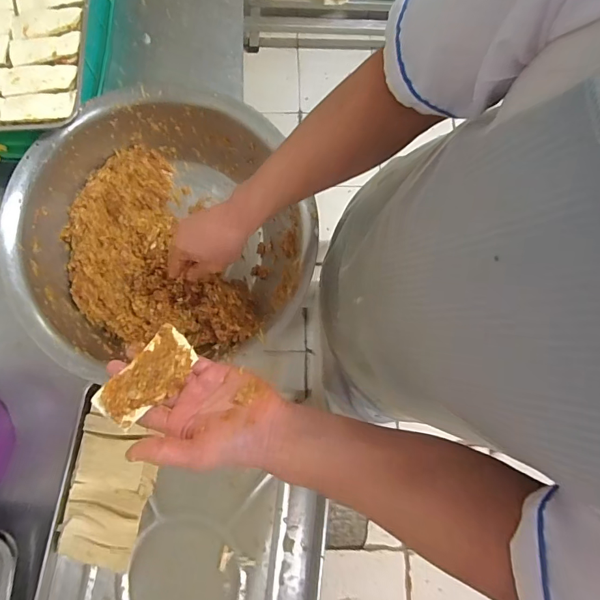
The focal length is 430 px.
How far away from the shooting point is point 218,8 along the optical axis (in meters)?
0.861

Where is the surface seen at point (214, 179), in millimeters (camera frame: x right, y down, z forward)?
(-167, -233, 771)

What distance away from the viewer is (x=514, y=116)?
272 mm

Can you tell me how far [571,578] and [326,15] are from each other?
1744mm

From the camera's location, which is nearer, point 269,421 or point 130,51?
point 269,421

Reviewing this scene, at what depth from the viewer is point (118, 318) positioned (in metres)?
0.658

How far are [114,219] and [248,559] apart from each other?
1.906ft

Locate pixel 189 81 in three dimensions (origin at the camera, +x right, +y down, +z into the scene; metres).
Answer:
(-0.227, -0.445, 0.784)

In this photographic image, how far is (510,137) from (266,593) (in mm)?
750

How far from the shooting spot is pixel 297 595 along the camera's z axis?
74.1 cm

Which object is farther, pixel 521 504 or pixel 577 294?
pixel 521 504

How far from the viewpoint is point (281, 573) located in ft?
2.421

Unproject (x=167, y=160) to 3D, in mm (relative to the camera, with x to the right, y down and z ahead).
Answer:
(-253, -265, 746)

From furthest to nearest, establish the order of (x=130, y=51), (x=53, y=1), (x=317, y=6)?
(x=317, y=6), (x=130, y=51), (x=53, y=1)

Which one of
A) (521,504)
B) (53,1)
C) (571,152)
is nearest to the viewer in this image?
(571,152)

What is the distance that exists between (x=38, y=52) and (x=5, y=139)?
152 mm

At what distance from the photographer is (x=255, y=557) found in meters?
0.730

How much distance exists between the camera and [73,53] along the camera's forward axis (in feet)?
1.957

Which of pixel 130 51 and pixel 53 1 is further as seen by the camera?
pixel 130 51

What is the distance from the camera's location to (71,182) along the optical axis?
671 mm

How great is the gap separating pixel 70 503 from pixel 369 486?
48.0 centimetres

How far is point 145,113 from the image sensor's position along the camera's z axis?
2.138ft

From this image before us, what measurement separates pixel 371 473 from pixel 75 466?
0.474 m
